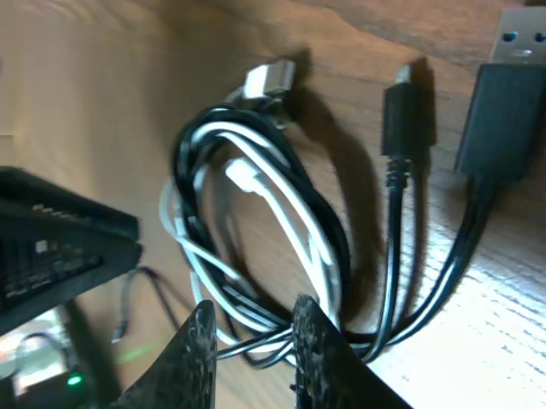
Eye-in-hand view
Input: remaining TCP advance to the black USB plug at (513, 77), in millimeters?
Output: approximately 19 mm
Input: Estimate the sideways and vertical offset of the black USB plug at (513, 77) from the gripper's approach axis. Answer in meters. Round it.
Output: right by 0.06 m; up by 0.06 m
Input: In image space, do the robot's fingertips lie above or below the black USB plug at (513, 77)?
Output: below
